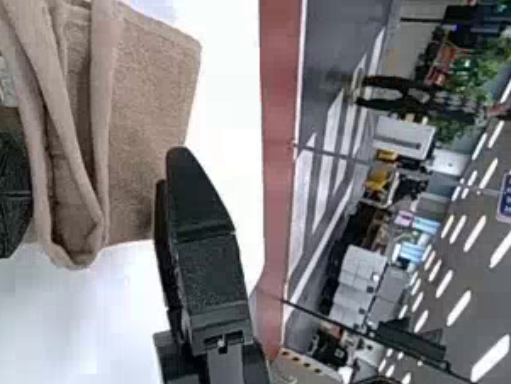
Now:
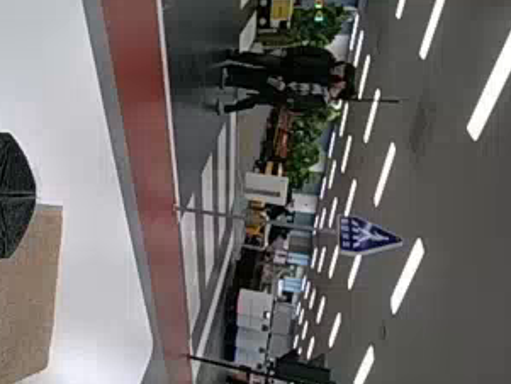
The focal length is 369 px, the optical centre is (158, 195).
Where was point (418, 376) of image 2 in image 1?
out of view
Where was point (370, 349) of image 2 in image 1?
[505, 339]
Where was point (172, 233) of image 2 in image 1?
[285, 170]
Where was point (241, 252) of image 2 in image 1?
[358, 206]
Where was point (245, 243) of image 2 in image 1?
[363, 198]
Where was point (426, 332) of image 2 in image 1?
out of view
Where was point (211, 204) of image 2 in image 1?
[333, 147]
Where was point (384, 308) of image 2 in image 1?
out of view
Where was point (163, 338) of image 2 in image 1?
[259, 277]
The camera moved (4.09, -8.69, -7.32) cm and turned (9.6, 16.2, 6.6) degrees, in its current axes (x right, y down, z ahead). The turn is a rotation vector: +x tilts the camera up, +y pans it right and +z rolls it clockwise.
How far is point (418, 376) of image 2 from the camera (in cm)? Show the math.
Same point in image 1: out of view, so can't triangulate
Estimated depth ≈ 419.1 cm
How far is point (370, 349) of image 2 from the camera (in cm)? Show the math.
Same point in image 1: (505, 339)
Lens distortion: small
With the camera's turn undone = (505, 339) rotated by (-9.6, -16.2, -6.6) degrees = (375, 347)
Parallax in x = 375 − 370 = 5 px, too small to triangulate
Estimated depth ≈ 594.2 cm
